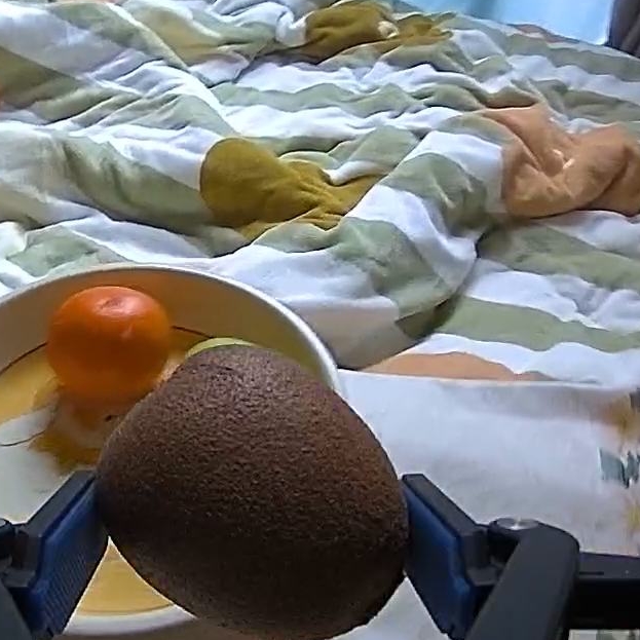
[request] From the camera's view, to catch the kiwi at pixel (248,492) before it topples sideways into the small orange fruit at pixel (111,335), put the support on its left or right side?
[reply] left
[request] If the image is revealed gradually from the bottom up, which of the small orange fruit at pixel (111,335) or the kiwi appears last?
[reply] the small orange fruit
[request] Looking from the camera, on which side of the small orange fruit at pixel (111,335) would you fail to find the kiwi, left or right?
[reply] left
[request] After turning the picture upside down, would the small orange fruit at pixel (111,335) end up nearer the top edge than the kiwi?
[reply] no
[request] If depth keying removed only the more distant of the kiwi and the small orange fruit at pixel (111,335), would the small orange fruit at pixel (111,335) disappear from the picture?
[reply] yes
